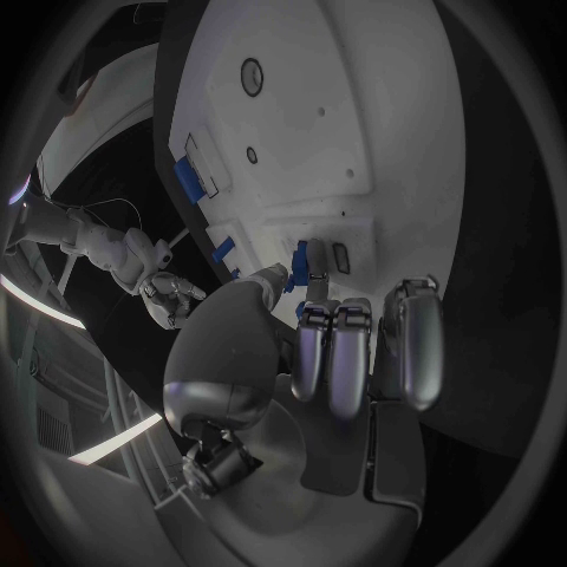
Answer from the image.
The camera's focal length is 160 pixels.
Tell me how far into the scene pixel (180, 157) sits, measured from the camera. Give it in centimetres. 23.1 centimeters
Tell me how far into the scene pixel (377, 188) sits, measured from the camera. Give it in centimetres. 7.9 centimeters
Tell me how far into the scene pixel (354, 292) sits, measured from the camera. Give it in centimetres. 14.6 centimeters
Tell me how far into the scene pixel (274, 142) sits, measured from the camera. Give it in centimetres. 9.6 centimeters
